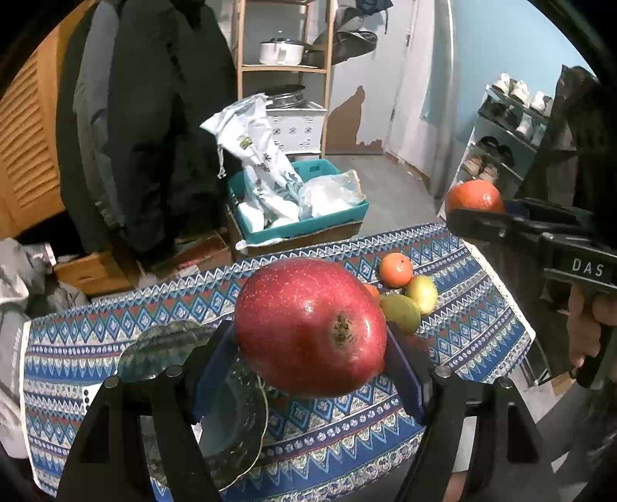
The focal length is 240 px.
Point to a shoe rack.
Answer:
[501,131]

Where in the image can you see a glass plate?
[231, 421]

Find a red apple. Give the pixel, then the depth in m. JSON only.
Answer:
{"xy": [310, 328], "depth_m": 0.085}

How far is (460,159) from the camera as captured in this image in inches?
47.55

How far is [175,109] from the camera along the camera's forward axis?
38.7cm

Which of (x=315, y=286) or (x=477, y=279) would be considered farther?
(x=477, y=279)

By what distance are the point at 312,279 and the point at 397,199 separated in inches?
57.31

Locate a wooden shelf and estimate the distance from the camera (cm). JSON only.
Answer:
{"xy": [285, 69], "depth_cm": 55.8}

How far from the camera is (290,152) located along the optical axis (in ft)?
2.448

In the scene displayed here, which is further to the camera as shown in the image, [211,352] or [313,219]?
[313,219]

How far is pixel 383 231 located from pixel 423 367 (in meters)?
1.151

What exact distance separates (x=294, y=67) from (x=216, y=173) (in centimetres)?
43.2

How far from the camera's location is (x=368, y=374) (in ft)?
0.295

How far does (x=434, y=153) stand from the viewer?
1316 mm

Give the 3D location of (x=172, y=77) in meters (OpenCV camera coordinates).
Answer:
(-0.290, -0.395, 0.332)

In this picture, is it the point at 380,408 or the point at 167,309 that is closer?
the point at 380,408

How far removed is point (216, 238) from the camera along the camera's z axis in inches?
30.66

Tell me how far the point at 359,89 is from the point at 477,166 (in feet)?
3.251

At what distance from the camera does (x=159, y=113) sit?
352mm

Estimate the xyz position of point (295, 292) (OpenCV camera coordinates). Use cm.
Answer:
(-0.5, 1.2, 9.1)

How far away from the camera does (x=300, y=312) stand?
8.7 centimetres
